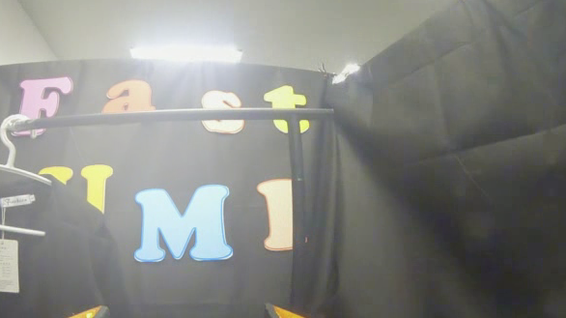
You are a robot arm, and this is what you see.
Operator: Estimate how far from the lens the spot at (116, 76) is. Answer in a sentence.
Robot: The estimated depth of the spot at (116, 76) from the camera is 120.6 centimeters.
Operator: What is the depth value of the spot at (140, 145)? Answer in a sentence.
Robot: From the viewpoint of this photo, the spot at (140, 145) is 110.3 centimeters away.
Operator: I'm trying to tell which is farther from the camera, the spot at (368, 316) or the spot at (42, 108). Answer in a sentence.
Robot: In terms of distance to the camera, between the spot at (368, 316) and the spot at (42, 108) the larger belongs to the spot at (42, 108).
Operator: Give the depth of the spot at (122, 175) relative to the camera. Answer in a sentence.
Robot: By my estimate, the spot at (122, 175) is 102.9 centimeters from the camera.
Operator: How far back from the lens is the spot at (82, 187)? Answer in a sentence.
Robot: The spot at (82, 187) is at a depth of 95.6 centimeters.
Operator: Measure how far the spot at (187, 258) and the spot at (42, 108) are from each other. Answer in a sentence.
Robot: As the crow flies, the spot at (187, 258) to the spot at (42, 108) is 95.1 centimeters.
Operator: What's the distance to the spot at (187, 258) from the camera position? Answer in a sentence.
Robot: In camera coordinates, the spot at (187, 258) has a depth of 97.9 centimeters.
